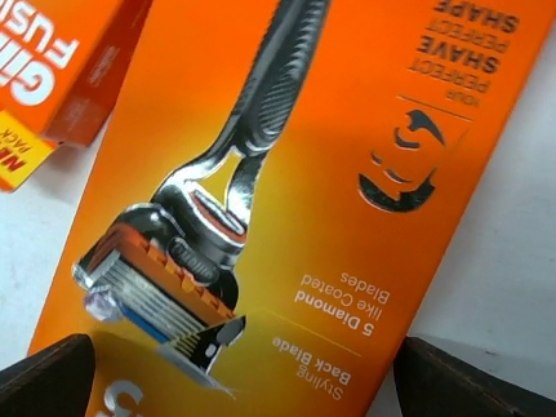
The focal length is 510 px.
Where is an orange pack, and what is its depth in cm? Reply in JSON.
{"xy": [290, 165], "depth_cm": 13.1}
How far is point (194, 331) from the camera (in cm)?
14.1
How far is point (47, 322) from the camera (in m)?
0.155
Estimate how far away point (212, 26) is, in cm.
13.4
